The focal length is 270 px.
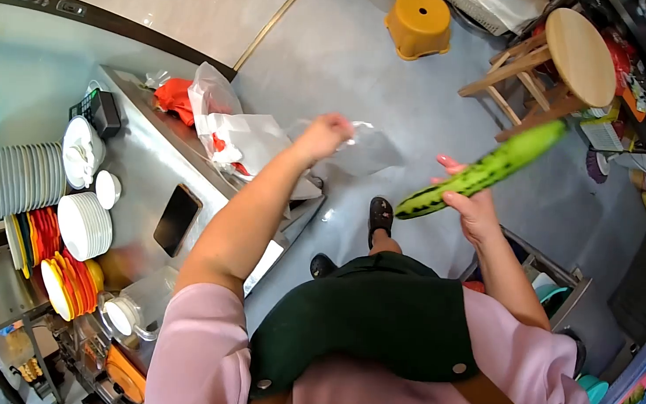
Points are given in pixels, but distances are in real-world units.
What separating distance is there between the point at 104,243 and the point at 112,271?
155 millimetres

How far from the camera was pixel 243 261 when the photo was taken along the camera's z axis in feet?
1.06

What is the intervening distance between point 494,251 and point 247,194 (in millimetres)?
356

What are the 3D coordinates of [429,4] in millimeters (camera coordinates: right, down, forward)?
(442, -790, 812)

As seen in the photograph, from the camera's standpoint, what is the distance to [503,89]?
3.400ft

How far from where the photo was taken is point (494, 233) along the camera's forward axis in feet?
1.07

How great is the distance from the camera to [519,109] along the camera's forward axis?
101.3 cm

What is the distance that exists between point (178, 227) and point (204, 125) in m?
0.27

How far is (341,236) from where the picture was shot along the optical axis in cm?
130.1

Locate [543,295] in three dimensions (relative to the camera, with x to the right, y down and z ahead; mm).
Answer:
(679, 294, 587)

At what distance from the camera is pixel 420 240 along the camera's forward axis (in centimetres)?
121.5

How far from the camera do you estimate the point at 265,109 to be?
1.27m

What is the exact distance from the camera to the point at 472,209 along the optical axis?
0.32 metres

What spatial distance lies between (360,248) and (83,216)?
3.729 feet

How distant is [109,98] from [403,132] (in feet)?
3.80

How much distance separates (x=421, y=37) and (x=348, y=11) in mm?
396

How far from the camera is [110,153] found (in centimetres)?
56.5

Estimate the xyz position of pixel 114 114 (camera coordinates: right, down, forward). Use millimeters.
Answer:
(-538, -221, 518)
